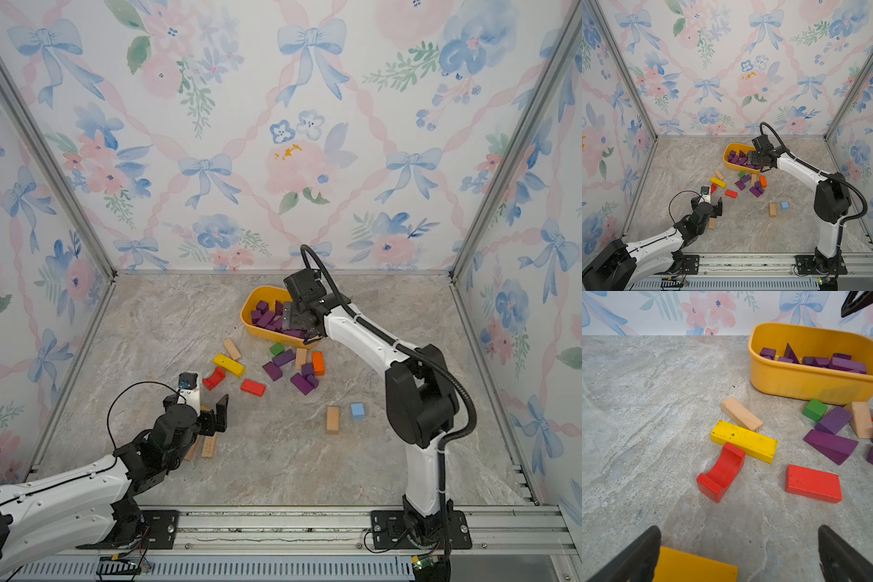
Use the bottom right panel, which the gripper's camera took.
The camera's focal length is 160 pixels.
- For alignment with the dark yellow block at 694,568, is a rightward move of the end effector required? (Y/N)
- N
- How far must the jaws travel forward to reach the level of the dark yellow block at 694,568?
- 1.6 centimeters
